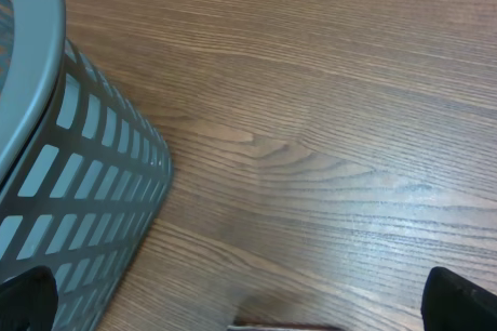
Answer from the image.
Where does the grey plastic basket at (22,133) sit, left or right, with respect to the gripper? Answer: Left
What's the image-vertical offset of the grey plastic basket from the gripper's line in the wrist camera (m)? Answer: 0.028m up
What's the approach distance from the fingertips to the grey plastic basket (m)? Answer: 0.044m
